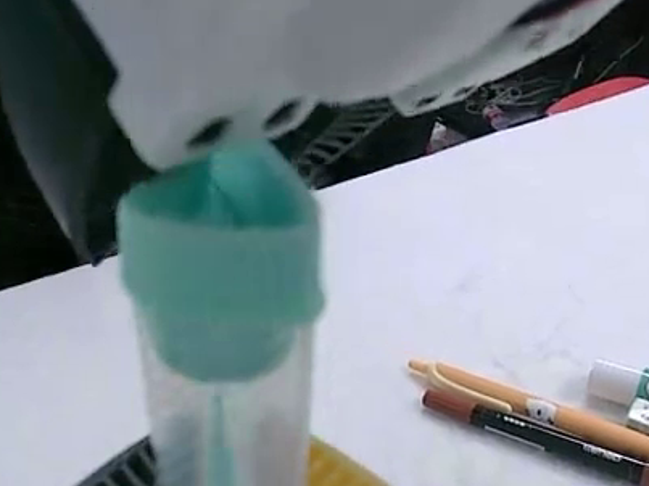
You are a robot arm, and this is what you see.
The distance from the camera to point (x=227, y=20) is 70 mm.
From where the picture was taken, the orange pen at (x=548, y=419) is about 339 mm away.
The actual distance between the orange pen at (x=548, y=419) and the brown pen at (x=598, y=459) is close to 27 mm.
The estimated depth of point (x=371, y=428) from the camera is 349 mm.
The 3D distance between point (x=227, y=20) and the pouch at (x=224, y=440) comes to 55 mm.
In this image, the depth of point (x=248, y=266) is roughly 88 mm.
